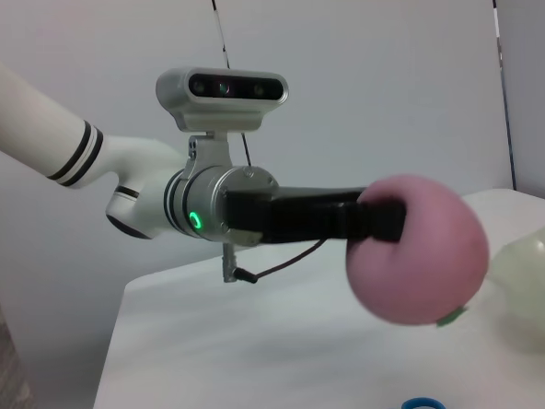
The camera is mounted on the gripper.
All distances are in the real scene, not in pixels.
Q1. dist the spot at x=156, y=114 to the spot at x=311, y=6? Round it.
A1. 27 centimeters

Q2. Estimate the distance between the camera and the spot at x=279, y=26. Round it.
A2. 79 centimeters

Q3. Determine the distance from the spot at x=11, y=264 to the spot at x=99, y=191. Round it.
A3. 16 centimeters

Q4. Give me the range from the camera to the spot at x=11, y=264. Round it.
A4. 80 centimeters

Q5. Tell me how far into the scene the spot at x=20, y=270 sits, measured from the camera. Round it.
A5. 81 centimeters

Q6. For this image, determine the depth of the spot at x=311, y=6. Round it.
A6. 79 centimeters

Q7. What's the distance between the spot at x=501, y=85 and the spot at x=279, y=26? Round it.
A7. 35 centimeters

